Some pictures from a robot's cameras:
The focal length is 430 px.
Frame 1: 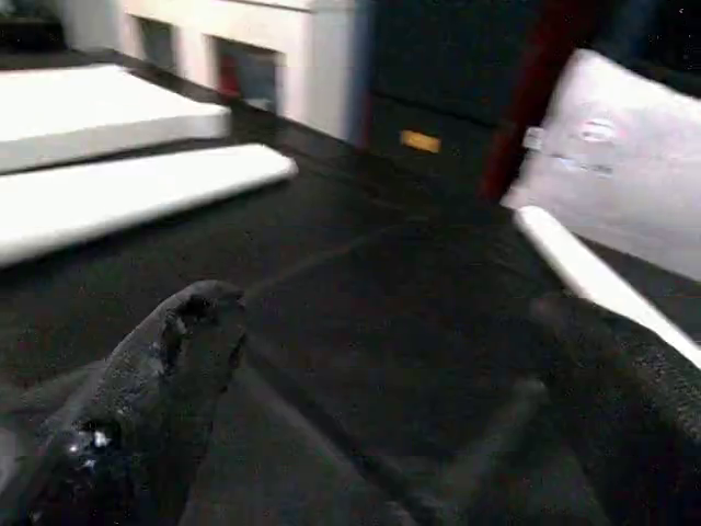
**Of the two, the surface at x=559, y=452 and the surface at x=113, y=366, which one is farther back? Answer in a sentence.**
The surface at x=559, y=452 sits farther back.

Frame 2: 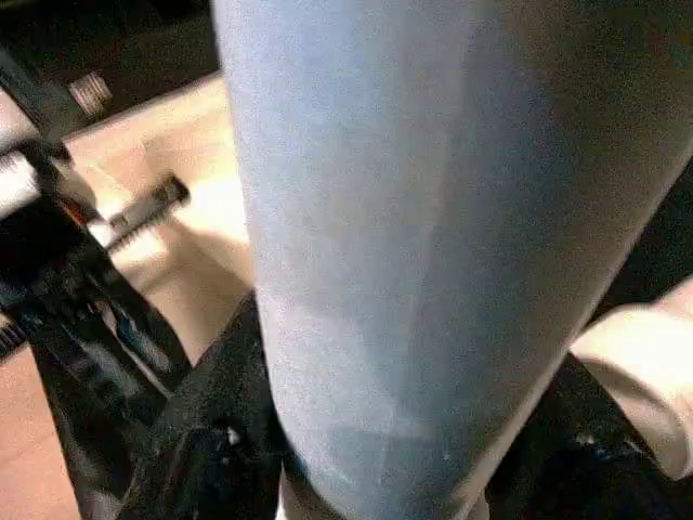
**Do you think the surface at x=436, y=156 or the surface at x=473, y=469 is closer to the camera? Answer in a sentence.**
The surface at x=436, y=156 sits closer.

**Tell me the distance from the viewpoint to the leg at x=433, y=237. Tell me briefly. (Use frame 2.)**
Looks like 4.2 cm.

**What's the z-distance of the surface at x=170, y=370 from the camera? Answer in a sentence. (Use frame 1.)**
I'd estimate 6.7 cm.

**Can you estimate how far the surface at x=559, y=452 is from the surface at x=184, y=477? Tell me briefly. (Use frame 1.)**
About 25.9 cm, straight-line.

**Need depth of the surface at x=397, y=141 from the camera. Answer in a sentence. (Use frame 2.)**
The surface at x=397, y=141 sits about 3.8 cm away.

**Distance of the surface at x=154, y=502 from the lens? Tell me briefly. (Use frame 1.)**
6.0 cm from the camera.

